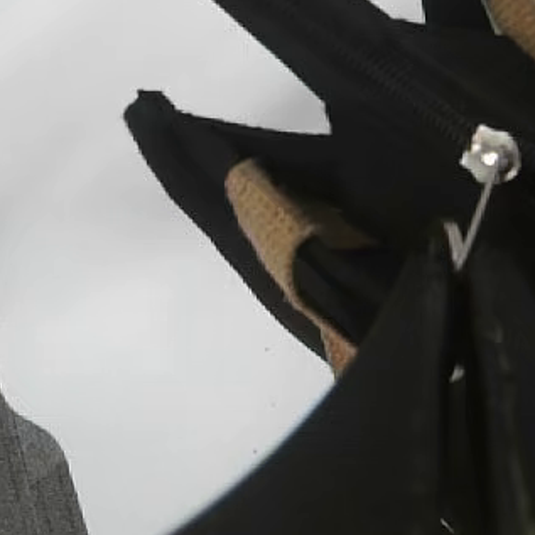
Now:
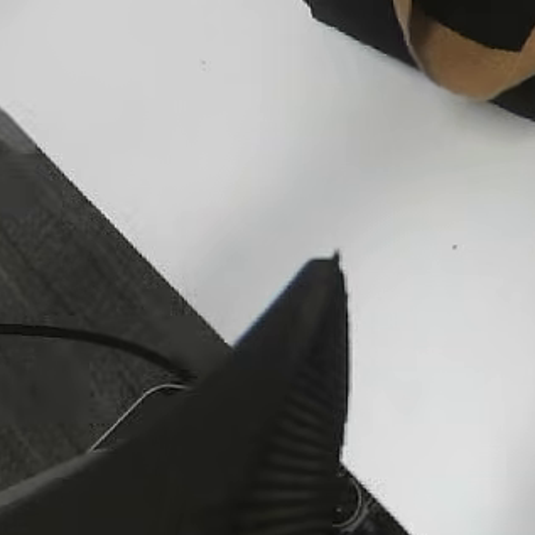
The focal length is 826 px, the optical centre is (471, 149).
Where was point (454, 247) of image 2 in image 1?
out of view
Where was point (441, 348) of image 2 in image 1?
out of view
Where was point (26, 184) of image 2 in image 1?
hidden
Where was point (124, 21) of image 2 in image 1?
[168, 358]
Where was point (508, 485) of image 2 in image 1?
out of view
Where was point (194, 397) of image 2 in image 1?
on the gripper
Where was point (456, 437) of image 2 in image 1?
out of view
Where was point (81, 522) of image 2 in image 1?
on the gripper
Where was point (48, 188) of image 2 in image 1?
hidden
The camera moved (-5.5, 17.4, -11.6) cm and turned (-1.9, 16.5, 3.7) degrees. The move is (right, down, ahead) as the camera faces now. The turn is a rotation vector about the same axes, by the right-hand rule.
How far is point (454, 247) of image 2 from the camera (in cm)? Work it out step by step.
Match in image 1: out of view, so can't triangulate
Depth by eye ≈ 39.2 cm
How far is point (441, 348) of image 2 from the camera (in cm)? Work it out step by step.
Match in image 1: out of view, so can't triangulate
Depth by eye ≈ 37.7 cm
